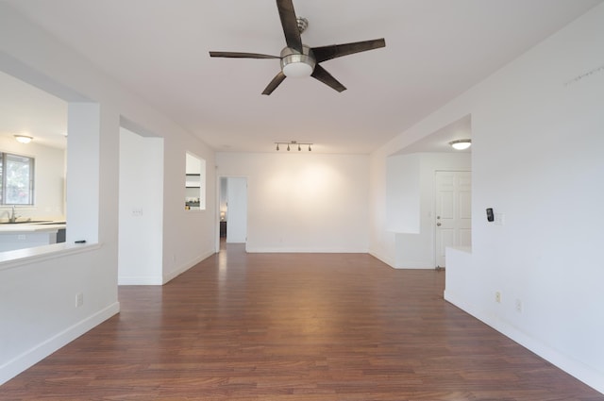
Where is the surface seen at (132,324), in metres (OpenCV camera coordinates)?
(-1.77, 1.29, 2.85)

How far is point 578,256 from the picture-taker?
6.64 ft

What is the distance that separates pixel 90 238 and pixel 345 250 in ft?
18.7

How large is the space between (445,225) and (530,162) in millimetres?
3354

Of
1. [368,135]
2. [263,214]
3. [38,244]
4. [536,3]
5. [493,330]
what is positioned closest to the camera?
[536,3]

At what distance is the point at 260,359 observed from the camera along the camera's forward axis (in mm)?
2203

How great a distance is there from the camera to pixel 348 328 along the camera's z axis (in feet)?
9.15

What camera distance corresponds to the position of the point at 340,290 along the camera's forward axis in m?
4.09

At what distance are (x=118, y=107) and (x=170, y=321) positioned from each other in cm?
248

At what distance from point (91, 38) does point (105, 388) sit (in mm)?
2699

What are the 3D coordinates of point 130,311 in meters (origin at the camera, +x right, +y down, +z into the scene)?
(-1.99, 1.29, 3.18)

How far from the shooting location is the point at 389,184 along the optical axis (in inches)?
240

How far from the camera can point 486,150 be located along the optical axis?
9.88ft

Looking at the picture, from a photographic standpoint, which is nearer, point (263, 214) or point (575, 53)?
point (575, 53)

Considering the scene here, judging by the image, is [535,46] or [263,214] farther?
[263,214]

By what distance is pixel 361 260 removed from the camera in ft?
20.6

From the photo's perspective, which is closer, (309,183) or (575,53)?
(575,53)

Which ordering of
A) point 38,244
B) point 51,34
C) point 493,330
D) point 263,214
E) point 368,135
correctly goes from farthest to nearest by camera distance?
point 263,214 → point 368,135 → point 38,244 → point 493,330 → point 51,34

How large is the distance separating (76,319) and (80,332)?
5.4 inches

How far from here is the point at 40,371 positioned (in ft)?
6.67

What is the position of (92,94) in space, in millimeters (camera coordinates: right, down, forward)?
(-2097, -1056, 2734)

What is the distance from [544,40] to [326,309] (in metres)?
3.34

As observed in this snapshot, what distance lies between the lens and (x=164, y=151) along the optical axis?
4.28 m
